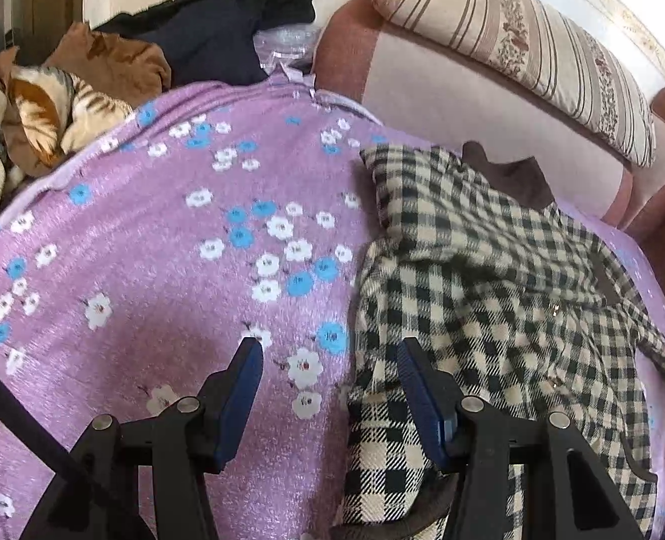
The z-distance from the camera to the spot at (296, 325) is 8.2in.
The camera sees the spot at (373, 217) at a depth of 11.8in.
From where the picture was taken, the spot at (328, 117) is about 16.8in away.
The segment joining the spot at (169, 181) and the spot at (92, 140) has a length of 5.1in.
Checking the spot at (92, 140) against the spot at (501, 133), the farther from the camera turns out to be the spot at (501, 133).
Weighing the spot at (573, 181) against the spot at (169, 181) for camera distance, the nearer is the spot at (169, 181).
